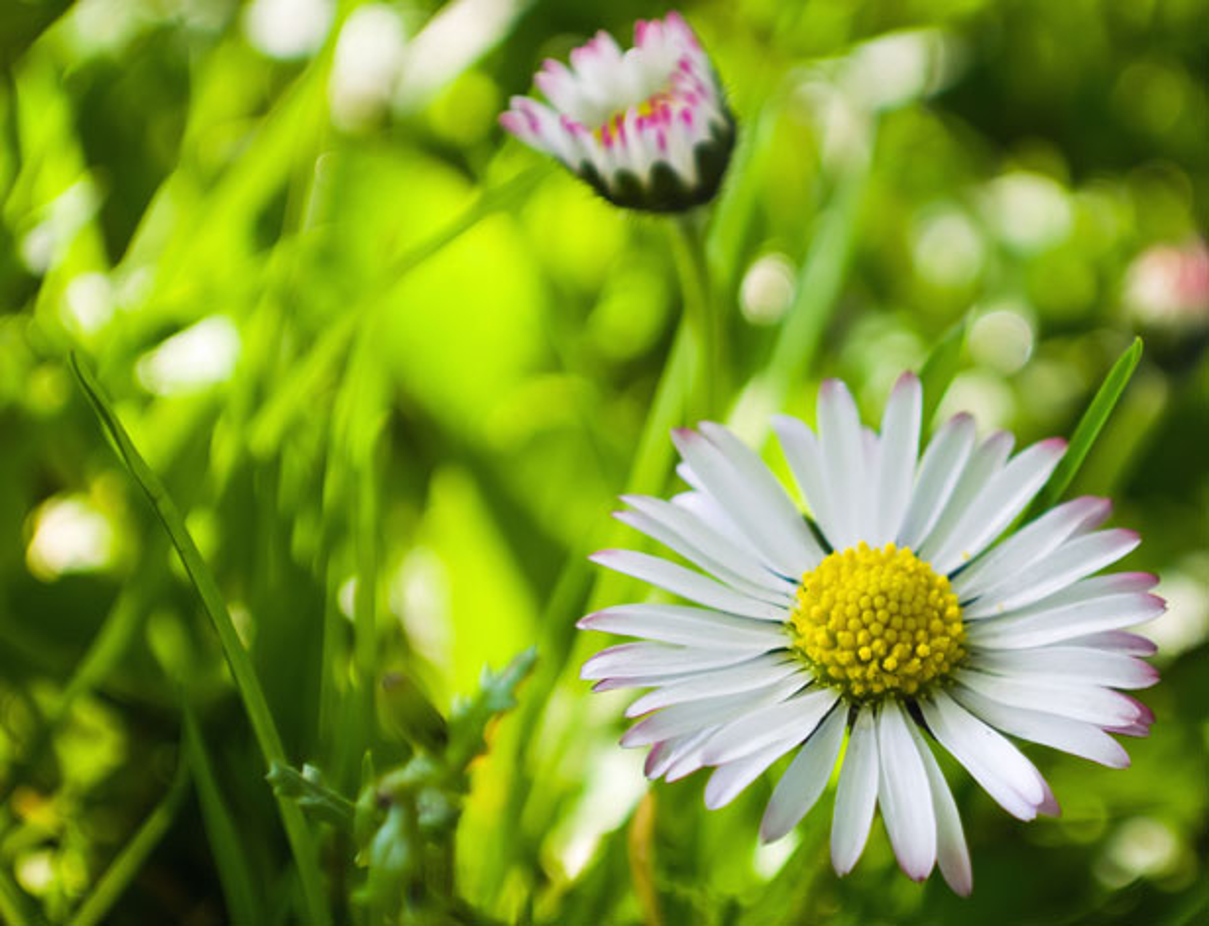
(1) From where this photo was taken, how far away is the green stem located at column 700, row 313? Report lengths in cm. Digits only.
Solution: 9.7
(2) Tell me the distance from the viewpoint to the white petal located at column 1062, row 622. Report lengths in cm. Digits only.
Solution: 7.9
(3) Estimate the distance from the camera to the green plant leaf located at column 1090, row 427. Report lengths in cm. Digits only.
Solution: 8.3
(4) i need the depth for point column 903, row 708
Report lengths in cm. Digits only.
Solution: 8.1
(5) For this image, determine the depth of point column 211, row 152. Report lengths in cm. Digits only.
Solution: 13.5
